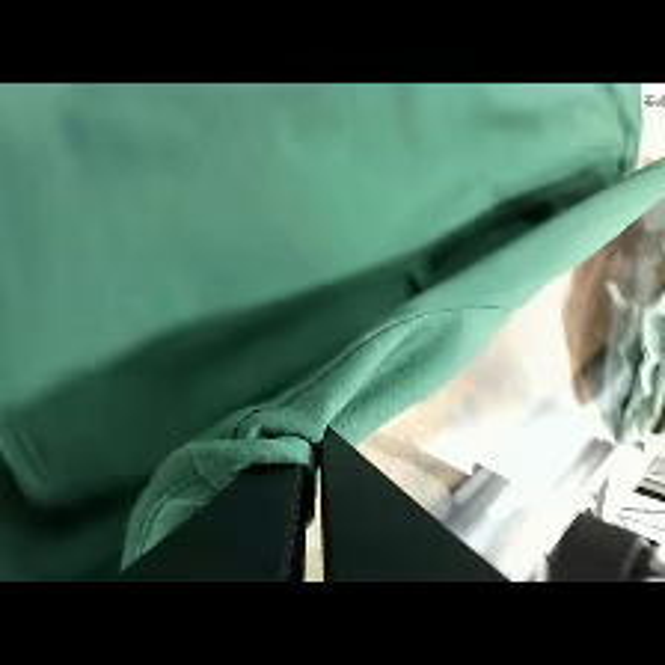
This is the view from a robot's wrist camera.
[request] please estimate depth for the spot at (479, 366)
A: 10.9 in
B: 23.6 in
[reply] B
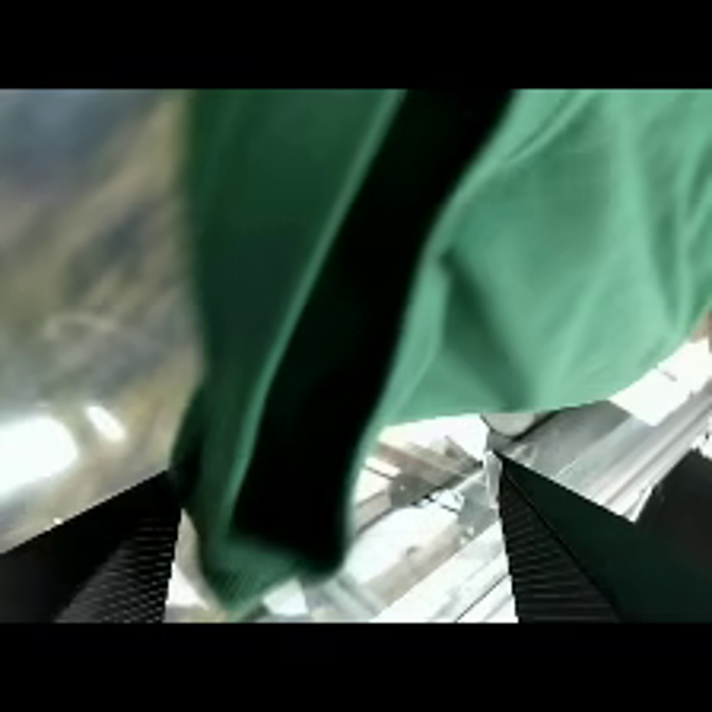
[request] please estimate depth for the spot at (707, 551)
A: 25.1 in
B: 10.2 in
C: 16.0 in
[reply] A
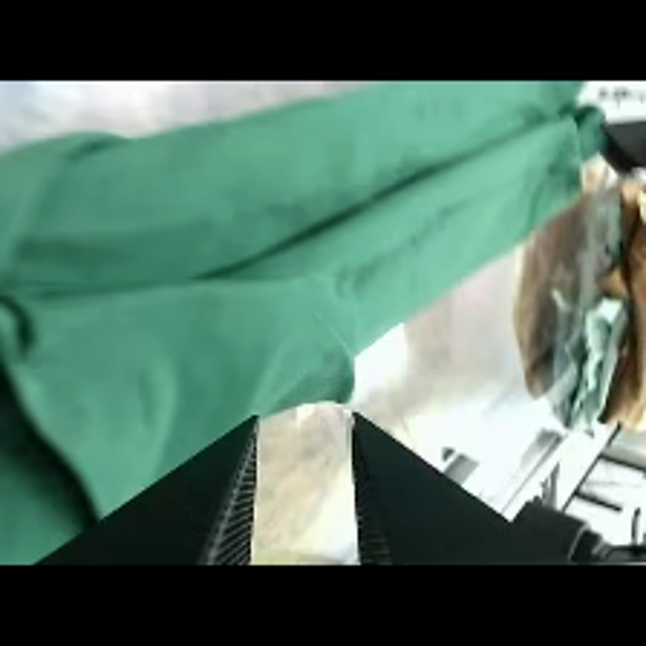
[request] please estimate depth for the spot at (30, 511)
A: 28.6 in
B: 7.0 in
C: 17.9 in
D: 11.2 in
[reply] D
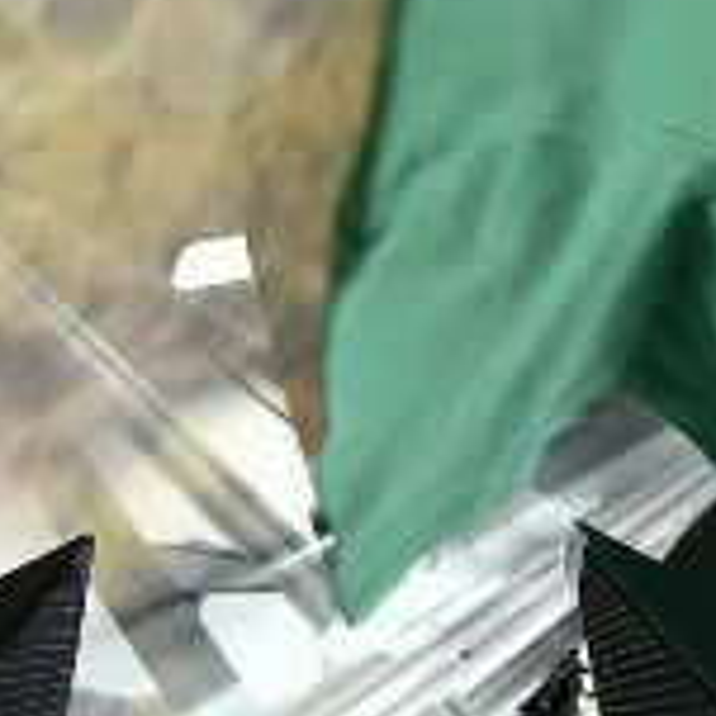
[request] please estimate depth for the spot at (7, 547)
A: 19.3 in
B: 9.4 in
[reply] B
